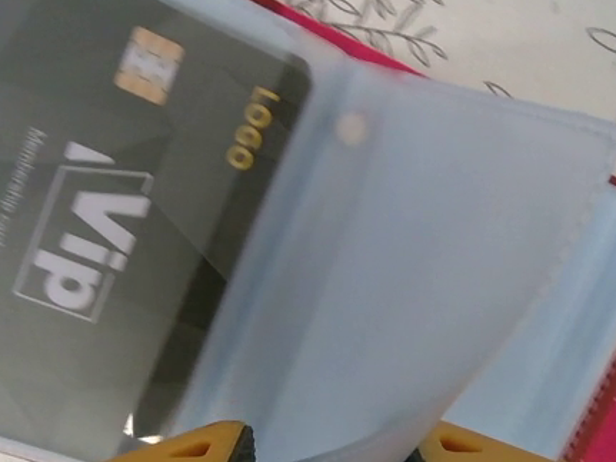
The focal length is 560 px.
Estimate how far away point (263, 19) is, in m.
0.105
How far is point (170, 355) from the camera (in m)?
0.110
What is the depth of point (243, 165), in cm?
10.5
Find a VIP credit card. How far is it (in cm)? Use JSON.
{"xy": [112, 152], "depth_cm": 10.0}
